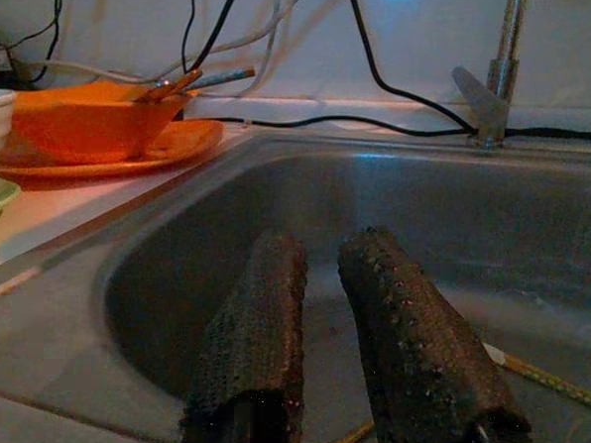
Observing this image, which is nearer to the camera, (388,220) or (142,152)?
(142,152)

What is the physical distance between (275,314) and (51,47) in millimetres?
699

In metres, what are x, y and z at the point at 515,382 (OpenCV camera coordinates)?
(0.206, 0.151, 0.372)

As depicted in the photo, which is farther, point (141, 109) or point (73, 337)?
point (141, 109)

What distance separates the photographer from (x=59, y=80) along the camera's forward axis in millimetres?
604

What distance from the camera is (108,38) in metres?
0.552

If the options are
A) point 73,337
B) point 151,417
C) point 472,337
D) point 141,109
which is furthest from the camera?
point 141,109

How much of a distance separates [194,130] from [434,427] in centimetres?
39.4

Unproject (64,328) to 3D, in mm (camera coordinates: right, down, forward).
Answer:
(-90, 42, 154)

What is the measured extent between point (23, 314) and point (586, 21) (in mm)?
532

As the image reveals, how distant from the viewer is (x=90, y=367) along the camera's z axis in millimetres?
136

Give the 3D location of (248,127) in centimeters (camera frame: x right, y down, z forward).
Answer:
(-6.1, -12.2, 50.9)

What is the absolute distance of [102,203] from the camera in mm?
284

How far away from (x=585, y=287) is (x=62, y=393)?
1.485ft

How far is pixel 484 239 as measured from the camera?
41.4 centimetres

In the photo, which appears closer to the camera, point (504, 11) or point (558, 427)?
point (558, 427)

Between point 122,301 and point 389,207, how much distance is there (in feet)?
0.997

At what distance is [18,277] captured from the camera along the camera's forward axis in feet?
0.610

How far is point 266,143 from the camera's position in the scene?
447 millimetres

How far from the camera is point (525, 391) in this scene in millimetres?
362

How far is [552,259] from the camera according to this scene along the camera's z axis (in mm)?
398

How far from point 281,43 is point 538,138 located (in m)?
0.323

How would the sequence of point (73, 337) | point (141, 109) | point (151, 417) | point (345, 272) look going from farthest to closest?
1. point (141, 109)
2. point (73, 337)
3. point (151, 417)
4. point (345, 272)
